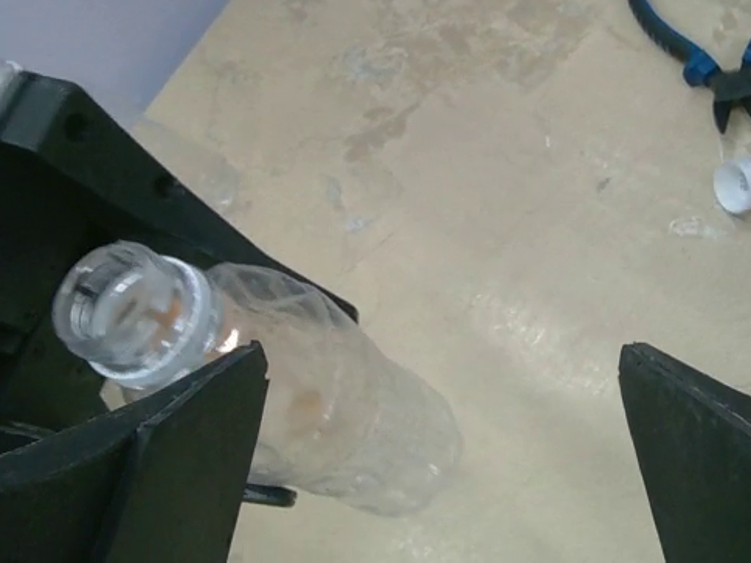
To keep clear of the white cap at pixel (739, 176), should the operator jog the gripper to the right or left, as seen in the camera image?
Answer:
left
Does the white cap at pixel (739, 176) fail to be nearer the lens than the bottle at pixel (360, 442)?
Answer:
yes
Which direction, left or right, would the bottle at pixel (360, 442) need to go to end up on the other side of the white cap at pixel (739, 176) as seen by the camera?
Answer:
right
